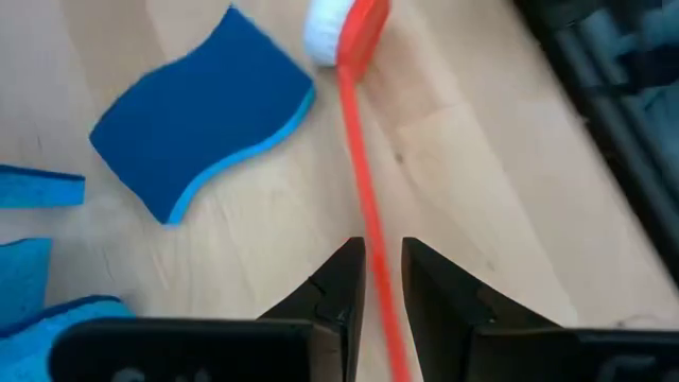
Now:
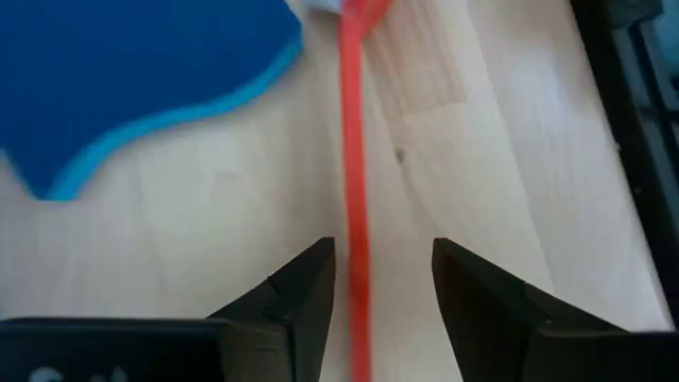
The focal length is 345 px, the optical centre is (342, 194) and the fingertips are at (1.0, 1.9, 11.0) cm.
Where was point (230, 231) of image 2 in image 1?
[286, 234]
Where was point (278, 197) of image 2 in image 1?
[315, 205]
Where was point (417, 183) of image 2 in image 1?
[416, 178]
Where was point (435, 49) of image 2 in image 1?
[414, 77]
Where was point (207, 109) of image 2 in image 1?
[259, 149]
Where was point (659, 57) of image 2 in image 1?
[600, 46]
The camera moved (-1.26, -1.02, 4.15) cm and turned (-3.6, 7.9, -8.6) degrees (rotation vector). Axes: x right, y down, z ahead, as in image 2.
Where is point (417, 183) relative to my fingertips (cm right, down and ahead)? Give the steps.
Match in image 1: (416, 178)
Lens distortion: small
With the camera's turn undone = (416, 178) rotated by (3.6, -7.9, 8.6) degrees = (371, 164)
Parallax in x = 371 - 417 = -46 px
Pixels from centre = 371 - 342 = 29 px
Depth = (focal length × move right - pixels from centre × move ahead) / parallax = (345 × (-1.26) - 29 × 4.15) / (-46) = (-434.7 - 120.35) / (-46) = -555.05 / (-46) = 12.1 cm
Right of the camera = (x - centre x) × depth / focal length = (417 - 342) × 12.1 / 345 = 2.6 cm
Down from the camera = (y - centre y) × depth / focal length = (183 - 194) × 12.1 / 345 = -0.4 cm
From the fingertips = (right, down, depth) - fingertips = (2.6, -0.4, 12.1) - (1.0, 1.9, 11.0) = (1.6, -2.3, 1.1) cm
Is that point where the fingertips would close? no
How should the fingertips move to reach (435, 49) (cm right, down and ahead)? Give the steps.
Match in image 1: (414, 77)
Lens distortion: small
With the camera's turn undone = (414, 77) rotated by (3.6, -7.9, 8.6) degrees = (385, 64)
Parallax in x = 385 - 435 = -50 px
Pixels from centre = 385 - 342 = 43 px
Depth = (focal length × move right - pixels from centre × move ahead) / parallax = (345 × (-1.26) - 43 × 4.15) / (-50) = (-434.7 - 178.45) / (-50) = -613.15 / (-50) = 12.3 cm
Right of the camera = (x - centre x) × depth / focal length = (435 - 342) × 12.3 / 345 = 3.3 cm
Down from the camera = (y - centre y) × depth / focal length = (49 - 194) × 12.3 / 345 = -5.2 cm
From the fingertips = (right, down, depth) - fingertips = (3.3, -5.2, 12.3) - (1.0, 1.9, 11.0) = (2.3, -7.1, 1.3) cm
Is that point where the fingertips would close? no
